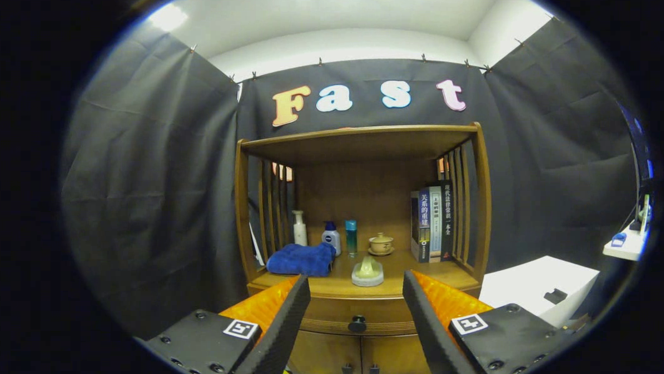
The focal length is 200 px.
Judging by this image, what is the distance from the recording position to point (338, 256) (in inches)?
27.55

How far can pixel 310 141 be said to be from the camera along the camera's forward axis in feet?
1.52

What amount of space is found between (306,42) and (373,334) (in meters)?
2.05

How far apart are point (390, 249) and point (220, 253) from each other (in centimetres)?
96.6

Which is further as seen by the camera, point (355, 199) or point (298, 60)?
point (298, 60)

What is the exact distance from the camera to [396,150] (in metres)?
0.56

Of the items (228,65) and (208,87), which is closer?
(208,87)

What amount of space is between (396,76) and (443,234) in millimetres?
1114

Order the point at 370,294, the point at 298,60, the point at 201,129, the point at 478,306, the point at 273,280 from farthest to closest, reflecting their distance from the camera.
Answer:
the point at 298,60 → the point at 201,129 → the point at 273,280 → the point at 370,294 → the point at 478,306

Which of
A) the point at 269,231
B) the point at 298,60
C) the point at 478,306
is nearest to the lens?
the point at 478,306

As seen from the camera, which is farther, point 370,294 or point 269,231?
point 269,231

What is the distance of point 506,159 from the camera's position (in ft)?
2.87

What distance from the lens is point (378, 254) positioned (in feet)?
2.17

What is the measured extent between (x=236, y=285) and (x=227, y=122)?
1.23 m

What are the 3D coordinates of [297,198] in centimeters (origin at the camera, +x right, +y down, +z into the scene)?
(-14.6, 5.4, 82.6)

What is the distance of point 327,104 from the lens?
1.12 meters

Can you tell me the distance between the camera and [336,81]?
1.13 meters

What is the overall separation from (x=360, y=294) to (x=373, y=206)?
1.387 feet

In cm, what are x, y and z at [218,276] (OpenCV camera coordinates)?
(-70.2, 60.6, 94.7)

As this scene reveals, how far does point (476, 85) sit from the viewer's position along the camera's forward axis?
92.6 cm

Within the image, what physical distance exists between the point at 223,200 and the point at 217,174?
0.623ft

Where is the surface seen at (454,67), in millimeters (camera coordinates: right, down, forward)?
(824, -985, 964)

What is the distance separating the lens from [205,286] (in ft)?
2.68
